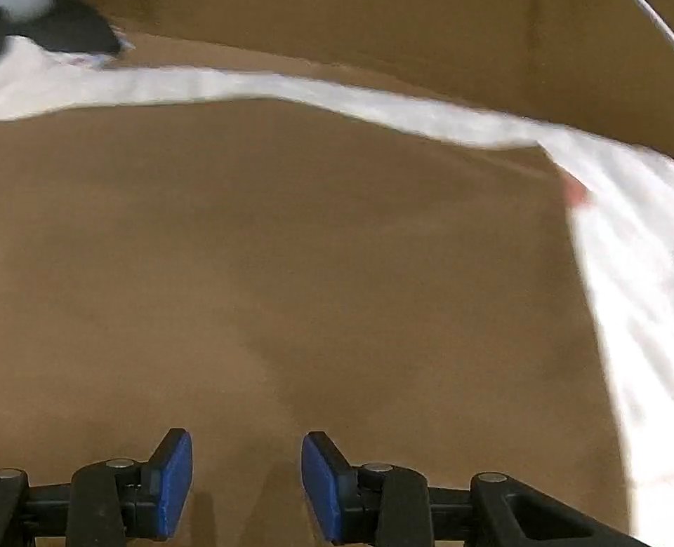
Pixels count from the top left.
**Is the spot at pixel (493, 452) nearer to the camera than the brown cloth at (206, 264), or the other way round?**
spot at pixel (493, 452)

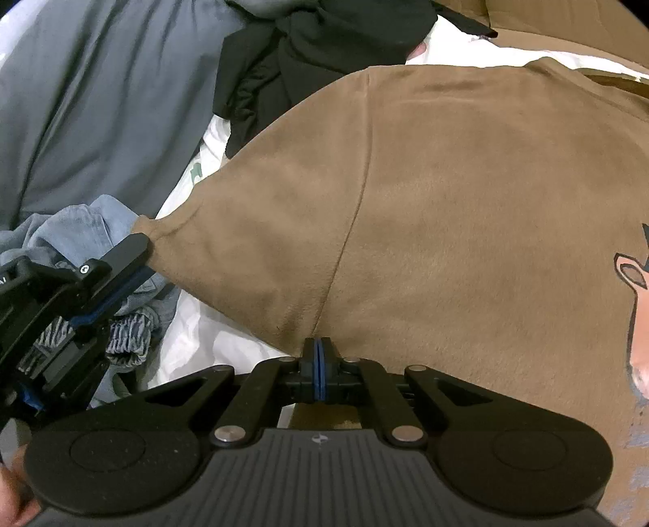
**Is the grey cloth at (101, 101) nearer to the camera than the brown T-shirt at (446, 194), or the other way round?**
brown T-shirt

